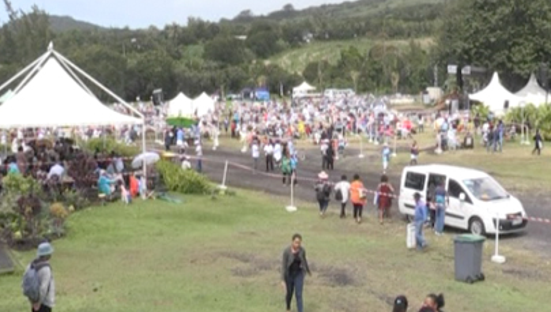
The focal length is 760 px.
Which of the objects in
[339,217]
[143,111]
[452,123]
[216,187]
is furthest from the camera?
[143,111]

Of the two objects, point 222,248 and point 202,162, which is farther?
point 202,162

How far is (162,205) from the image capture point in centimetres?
2408

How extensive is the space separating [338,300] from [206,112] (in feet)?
160

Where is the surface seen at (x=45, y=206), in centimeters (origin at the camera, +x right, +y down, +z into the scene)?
(-613, 135, 2069)

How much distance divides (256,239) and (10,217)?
6321mm

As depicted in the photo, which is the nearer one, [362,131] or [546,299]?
[546,299]

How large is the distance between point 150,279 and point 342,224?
776cm

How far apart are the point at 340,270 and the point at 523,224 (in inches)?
241

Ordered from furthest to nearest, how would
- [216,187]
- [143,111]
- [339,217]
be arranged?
[143,111] > [216,187] > [339,217]

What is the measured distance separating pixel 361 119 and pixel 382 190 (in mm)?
31589

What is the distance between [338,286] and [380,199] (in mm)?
7475

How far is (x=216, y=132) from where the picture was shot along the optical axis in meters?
49.5

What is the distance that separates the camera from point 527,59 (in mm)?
70158

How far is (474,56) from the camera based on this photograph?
247 ft

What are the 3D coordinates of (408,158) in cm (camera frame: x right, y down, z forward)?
(655, 13, 3720)

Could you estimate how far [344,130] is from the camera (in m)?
49.3

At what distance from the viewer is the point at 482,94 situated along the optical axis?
193 ft

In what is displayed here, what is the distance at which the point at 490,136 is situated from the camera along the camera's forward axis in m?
39.9

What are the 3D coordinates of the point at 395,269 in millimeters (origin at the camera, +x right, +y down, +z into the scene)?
(2527, 2383, 15915)

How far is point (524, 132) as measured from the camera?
145 ft

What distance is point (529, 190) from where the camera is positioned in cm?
2658

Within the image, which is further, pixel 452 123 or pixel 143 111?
pixel 143 111
